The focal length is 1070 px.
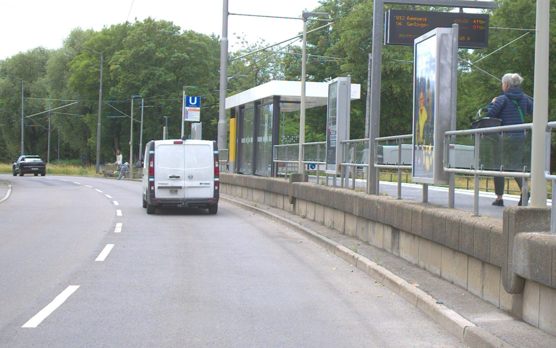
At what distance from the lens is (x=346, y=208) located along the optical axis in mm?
19389

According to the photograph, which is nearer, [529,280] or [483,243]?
[529,280]

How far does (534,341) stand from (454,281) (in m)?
3.54

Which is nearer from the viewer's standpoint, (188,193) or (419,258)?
(419,258)

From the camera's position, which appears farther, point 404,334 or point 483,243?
point 483,243

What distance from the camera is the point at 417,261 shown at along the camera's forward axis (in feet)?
45.2

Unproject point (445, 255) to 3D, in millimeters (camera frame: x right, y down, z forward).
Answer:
(1917, 918, 12270)

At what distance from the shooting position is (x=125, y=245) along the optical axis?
18336 millimetres

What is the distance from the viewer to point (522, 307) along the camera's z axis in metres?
9.17

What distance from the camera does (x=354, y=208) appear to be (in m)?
18.6

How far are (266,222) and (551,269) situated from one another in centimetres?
1760

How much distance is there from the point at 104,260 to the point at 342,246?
3.85 metres

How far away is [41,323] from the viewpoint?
971cm

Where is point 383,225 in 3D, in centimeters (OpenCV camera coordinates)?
(159, 77, 1620)

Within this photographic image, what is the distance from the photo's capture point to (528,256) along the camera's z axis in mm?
8688

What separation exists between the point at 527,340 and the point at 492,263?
1.61 metres

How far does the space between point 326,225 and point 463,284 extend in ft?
35.3

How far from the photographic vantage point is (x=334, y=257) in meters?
16.7

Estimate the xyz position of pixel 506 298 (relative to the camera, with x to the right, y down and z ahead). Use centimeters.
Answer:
(206, 112, 968)

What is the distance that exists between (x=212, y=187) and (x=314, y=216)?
385cm

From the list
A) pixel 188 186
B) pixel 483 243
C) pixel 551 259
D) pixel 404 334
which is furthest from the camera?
pixel 188 186

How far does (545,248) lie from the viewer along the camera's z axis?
8.27 meters

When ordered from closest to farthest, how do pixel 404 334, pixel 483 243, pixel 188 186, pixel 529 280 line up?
1. pixel 529 280
2. pixel 404 334
3. pixel 483 243
4. pixel 188 186
